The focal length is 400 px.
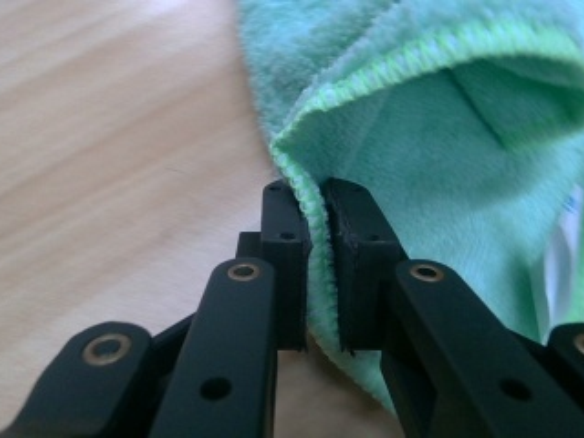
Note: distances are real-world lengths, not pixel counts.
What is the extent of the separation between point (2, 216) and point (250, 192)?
0.247 feet

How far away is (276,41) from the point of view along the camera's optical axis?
121 millimetres

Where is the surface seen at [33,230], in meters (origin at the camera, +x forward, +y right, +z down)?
(0.116, -0.077, 0.004)

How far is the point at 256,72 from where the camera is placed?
0.12 metres

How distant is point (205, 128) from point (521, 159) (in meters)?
0.09

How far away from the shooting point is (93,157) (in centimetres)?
12.4

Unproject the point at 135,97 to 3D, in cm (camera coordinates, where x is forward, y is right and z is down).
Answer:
(13.1, -5.2, -4.0)

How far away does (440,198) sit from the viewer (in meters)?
0.10

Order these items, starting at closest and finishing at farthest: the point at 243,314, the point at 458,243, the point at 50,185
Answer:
the point at 243,314 → the point at 458,243 → the point at 50,185

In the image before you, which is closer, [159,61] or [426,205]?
[426,205]

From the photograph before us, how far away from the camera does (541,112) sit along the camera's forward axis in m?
0.10

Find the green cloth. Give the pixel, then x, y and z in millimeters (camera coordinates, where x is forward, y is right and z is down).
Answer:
[449, 154], at (108, 43, -18)

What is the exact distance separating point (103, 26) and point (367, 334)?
13.9cm

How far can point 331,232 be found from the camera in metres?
0.09

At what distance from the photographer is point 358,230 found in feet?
0.27

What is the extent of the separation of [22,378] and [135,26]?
0.12 metres

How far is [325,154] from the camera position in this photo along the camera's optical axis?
10.4 cm

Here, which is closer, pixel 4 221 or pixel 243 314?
pixel 243 314
